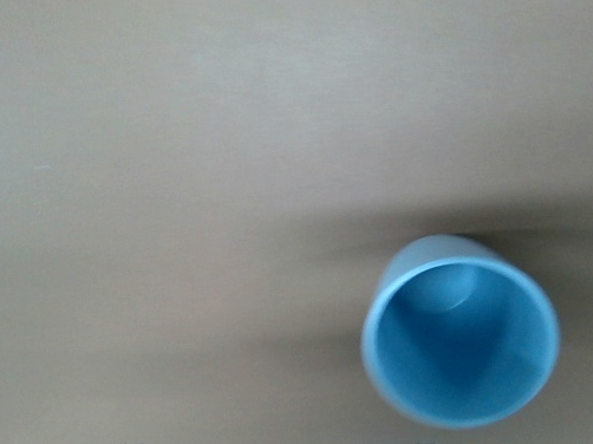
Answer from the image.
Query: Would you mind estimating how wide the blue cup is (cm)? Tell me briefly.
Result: Roughly 8.6 cm.
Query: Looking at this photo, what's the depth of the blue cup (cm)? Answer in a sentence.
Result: I'd say 26.7 cm.
